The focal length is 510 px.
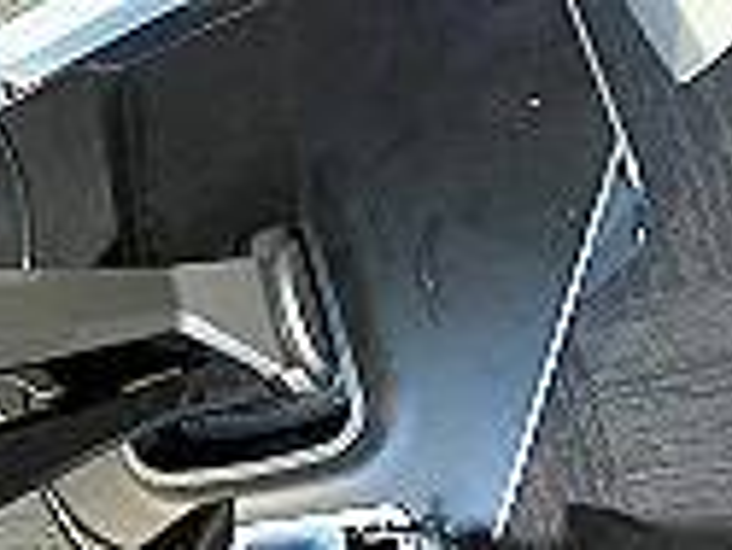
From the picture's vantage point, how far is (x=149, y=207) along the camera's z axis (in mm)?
492

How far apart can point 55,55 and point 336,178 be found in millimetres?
622

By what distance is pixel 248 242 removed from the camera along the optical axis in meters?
0.354

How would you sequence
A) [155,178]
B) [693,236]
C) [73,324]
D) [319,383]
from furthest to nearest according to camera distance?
[693,236], [155,178], [319,383], [73,324]

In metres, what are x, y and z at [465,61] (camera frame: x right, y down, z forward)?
(0.076, -0.167, 0.408)

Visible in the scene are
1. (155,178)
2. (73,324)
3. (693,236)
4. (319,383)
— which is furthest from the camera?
(693,236)

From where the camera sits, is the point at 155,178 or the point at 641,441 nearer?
the point at 155,178

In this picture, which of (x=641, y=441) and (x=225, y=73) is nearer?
(x=225, y=73)

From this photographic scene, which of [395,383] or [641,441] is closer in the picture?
[395,383]

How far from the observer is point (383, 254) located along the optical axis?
1.333 ft

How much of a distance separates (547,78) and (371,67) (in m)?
0.136

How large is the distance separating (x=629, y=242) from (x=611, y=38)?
0.358m

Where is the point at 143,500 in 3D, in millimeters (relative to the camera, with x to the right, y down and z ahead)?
(-195, 198, 428)

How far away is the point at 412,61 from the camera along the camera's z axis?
418mm

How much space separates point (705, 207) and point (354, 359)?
49.2cm

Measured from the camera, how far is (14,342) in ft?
0.522

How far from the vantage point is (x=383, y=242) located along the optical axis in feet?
1.336

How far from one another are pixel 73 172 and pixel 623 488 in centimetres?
72.6

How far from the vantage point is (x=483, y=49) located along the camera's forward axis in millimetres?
406

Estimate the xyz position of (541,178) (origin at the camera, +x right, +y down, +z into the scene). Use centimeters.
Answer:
(12.7, -7.1, 38.8)

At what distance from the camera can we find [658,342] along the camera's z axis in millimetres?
643

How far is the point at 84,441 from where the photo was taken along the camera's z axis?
7.38 inches

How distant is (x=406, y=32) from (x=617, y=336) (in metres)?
0.448
